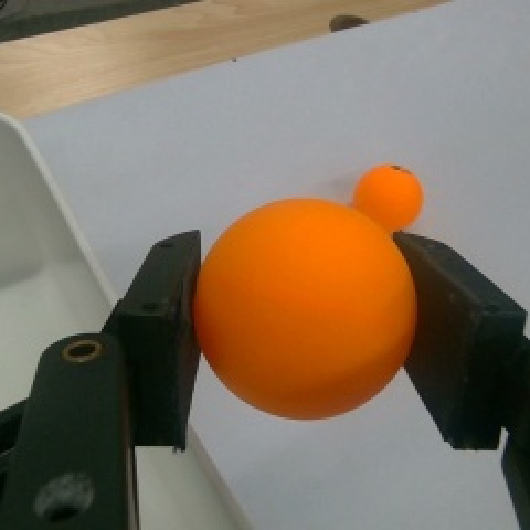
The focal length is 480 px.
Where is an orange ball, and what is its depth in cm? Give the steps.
Pixel: (389, 191)
Edges: (362, 175), (418, 214)
Apparent size = √((418 - 362)² + (214 - 175)²) = 68 px
Real size ≈ 3.9 cm
Distance from the camera = focal length · real size / apparent size = 480 · 3.9 / 68 = 27.5 cm
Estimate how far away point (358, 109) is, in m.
0.353
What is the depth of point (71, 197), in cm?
27.5
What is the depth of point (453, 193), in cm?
32.6
